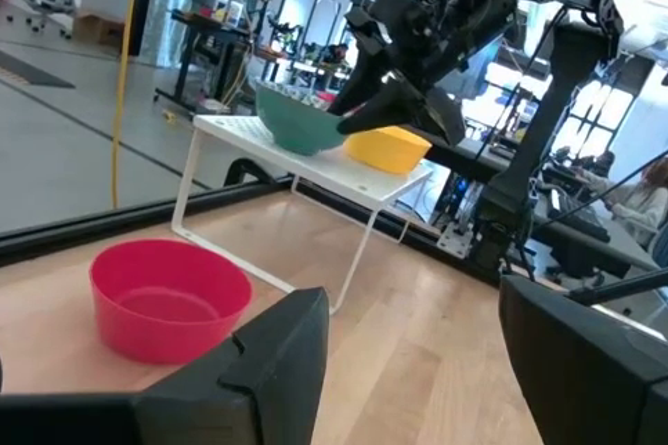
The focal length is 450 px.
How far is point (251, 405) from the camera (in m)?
0.058
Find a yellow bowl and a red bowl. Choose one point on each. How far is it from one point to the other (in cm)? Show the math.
Yellow bowl: at (387, 148), depth ≈ 53.3 cm
Red bowl: at (173, 292), depth ≈ 39.4 cm
Gap across the image ≈ 24.4 cm
Depth gap = 53.3 - 39.4 = 13.9 cm
Distance = √(gap across the image² + depth gap²) = √(24.4² + 13.9²) = 28.1 cm
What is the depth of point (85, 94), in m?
3.533
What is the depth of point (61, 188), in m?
2.206
